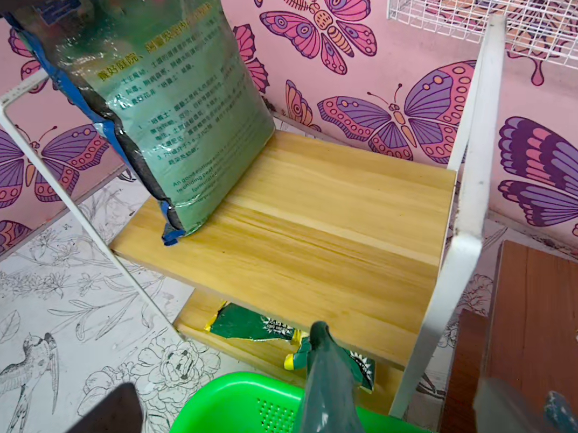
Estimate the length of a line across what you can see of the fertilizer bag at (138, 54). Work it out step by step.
True span ≈ 13.8 cm
Edge pixels: (55, 84), (227, 22)
Span in the image = √((227 - 55)² + (84 - 22)²) = 183 px
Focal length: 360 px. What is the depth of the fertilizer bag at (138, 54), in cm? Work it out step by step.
Distance from the camera = focal length · true span / span in the image = 360 · 13.8 / 183 = 27.1 cm
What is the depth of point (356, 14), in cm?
57.4
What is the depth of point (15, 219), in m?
0.654
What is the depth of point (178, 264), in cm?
32.4
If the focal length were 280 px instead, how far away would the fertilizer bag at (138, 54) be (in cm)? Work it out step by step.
Distance from the camera = focal length · true span / span in the image = 280 · 13.8 / 183 = 21.1 cm
